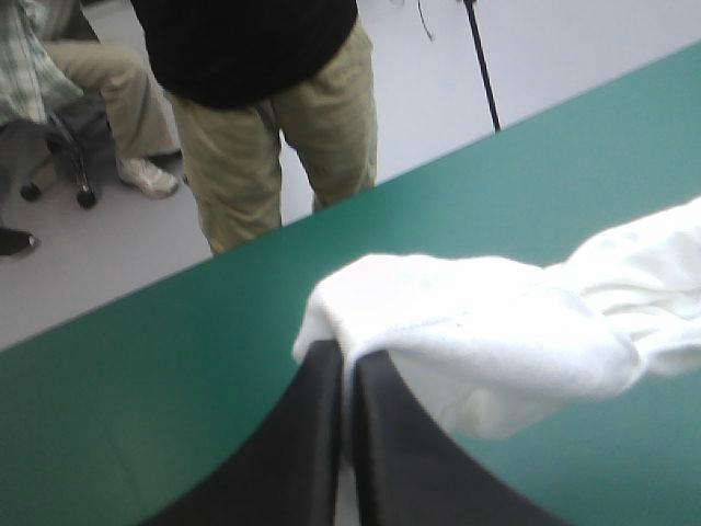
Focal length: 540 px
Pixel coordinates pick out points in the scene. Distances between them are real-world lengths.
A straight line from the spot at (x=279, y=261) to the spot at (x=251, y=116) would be 32.7 cm long.
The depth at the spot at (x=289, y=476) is 6.9 cm.
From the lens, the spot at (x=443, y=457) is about 7.3 cm away.
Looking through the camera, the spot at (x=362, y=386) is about 9.5 cm away.
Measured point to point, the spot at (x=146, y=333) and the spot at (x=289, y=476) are 61.4 cm apart.
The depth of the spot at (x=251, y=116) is 88.7 cm.
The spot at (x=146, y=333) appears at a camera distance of 63.4 cm.
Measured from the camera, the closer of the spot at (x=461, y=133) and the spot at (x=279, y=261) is the spot at (x=279, y=261).
